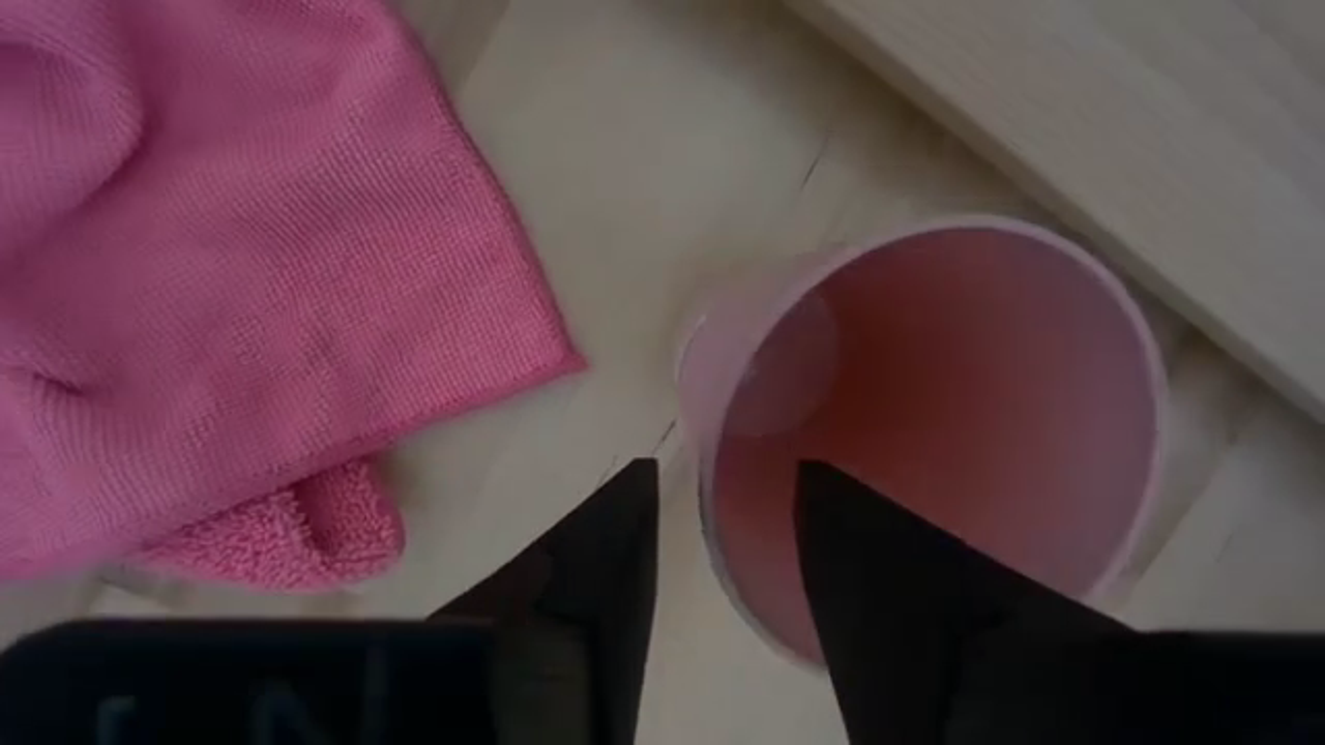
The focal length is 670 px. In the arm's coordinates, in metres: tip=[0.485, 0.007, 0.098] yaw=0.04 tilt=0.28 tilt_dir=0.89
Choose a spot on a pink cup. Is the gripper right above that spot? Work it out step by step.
Pink cup: pixel (936, 359)
Where the gripper would land: (641, 395)
Gap right in the picture ~ 0.057 m
Gap up in the picture ~ 0.018 m
Picture right, in the arm's axes = (cos(yaw), sin(yaw)) = (cos(0.04), sin(0.04)) = (0.999, 0.040)
Picture up, in the arm's axes = (-sin(yaw), cos(yaw)) = (-0.040, 0.999)
Move = gap right * picture right + gap up * picture up = 0.057 * (0.999, 0.040) + 0.018 * (-0.040, 0.999) = (0.056, 0.020) m
Goal = tip + move = (0.485, 0.007) + (0.056, 0.020) = (0.541, 0.027) m
Distance to move = sqrt(0.056**2 + 0.020**2) = 0.059 m
Lined up (within 0.02 m)? 0.059 >= 0.02, so no
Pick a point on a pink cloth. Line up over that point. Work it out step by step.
Pink cloth: pixel (274, 290)
Where the gripper would land: (641, 395)
Gap right in the picture ~ -0.100 m
Gap up in the picture ~ 0.034 m
Picture right, in the arm's axes = (cos(yaw), sin(yaw)) = (cos(0.04), sin(0.04)) = (0.999, 0.040)
Picture up, in the arm's axes = (-sin(yaw), cos(yaw)) = (-0.040, 0.999)
Move = gap right * picture right + gap up * picture up = -0.100 * (0.999, 0.040) + 0.034 * (-0.040, 0.999) = (-0.101, 0.030) m
Goal = tip + move = (0.485, 0.007) + (-0.101, 0.030) = (0.384, 0.037) m
Distance to move = sqrt((-0.101)**2 + 0.030**2) = 0.105 m
Lined up to begin with (within 0.02 m)? 0.105 >= 0.02, so no
